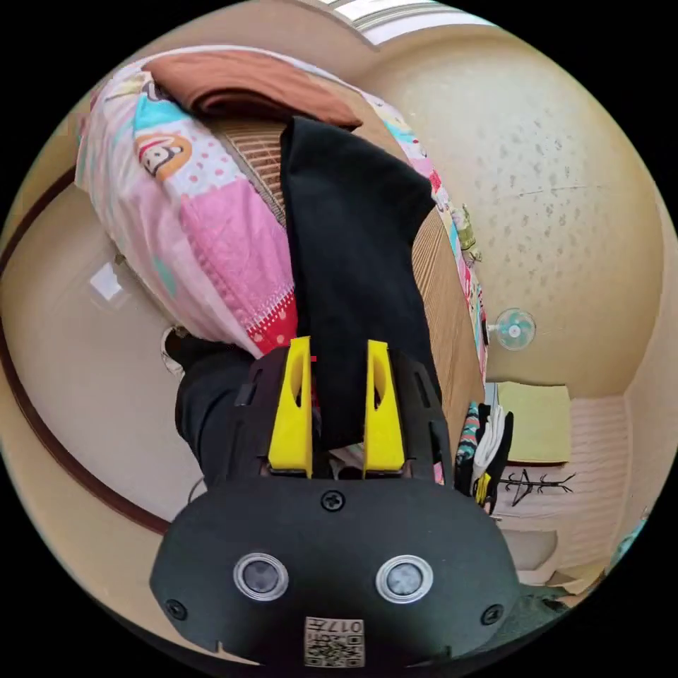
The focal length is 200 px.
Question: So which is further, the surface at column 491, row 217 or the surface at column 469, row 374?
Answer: The surface at column 491, row 217.

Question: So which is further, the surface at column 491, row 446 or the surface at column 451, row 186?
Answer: The surface at column 451, row 186.

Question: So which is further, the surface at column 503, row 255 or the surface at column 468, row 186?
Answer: The surface at column 503, row 255.

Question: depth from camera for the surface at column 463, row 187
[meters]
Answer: Approx. 1.20 meters.

